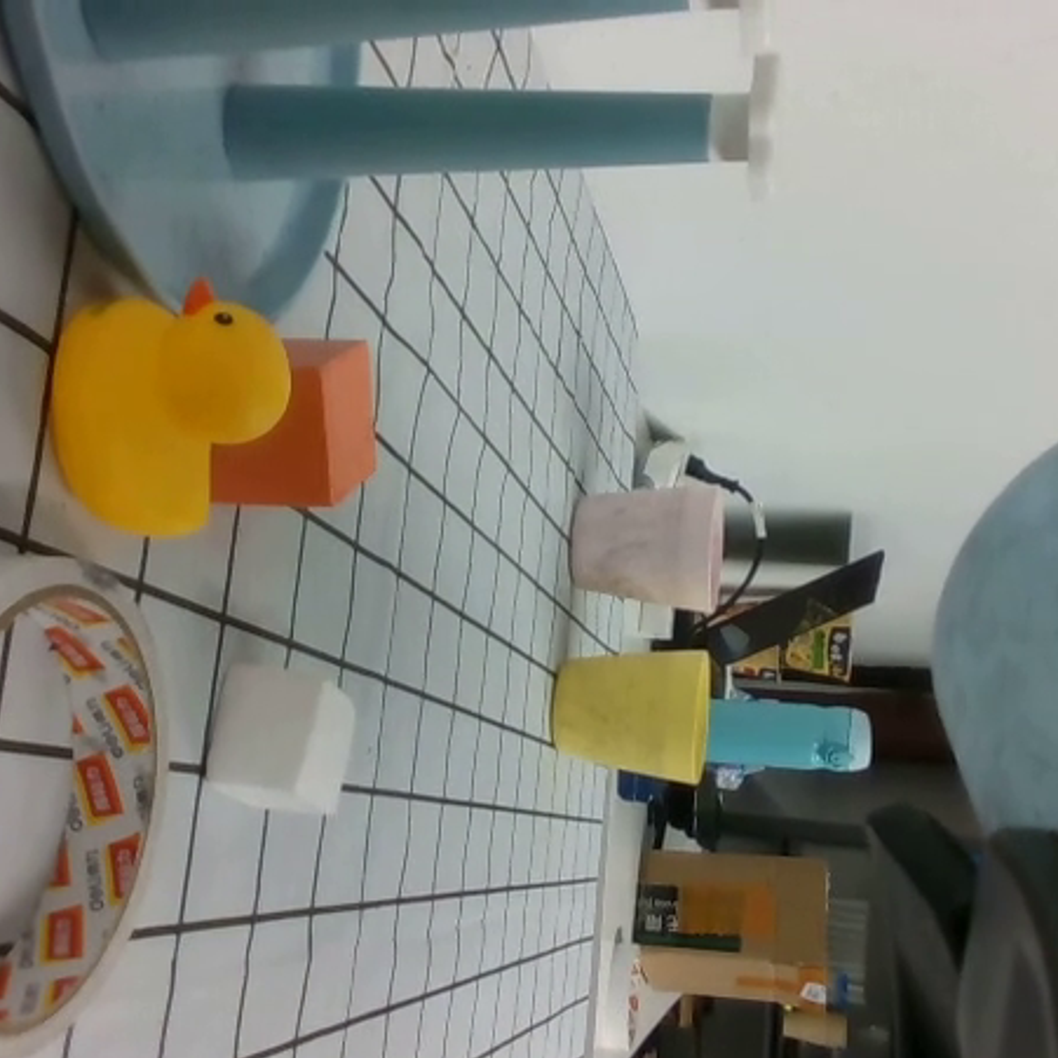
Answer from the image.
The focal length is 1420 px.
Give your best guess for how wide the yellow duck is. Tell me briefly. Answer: From the image, the width of the yellow duck is estimated at 0.037m.
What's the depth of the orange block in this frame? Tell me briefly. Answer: The estimated depth of the orange block from the camera is 0.355m.
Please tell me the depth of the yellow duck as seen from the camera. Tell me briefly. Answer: Measured from the camera, the yellow duck is 0.296m away.
